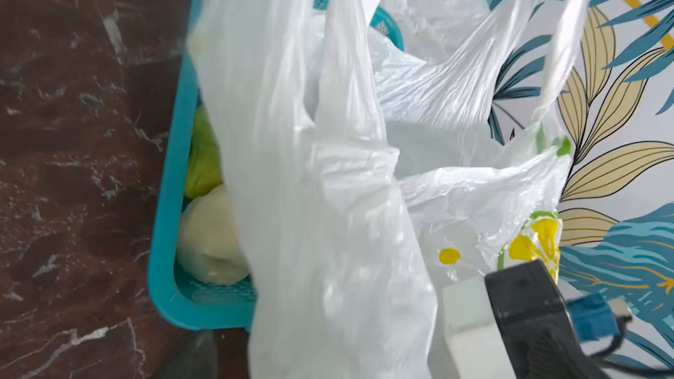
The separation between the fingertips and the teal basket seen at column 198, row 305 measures 17 centimetres.
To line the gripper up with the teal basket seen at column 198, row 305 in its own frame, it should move 11 centimetres left and 9 centimetres down.
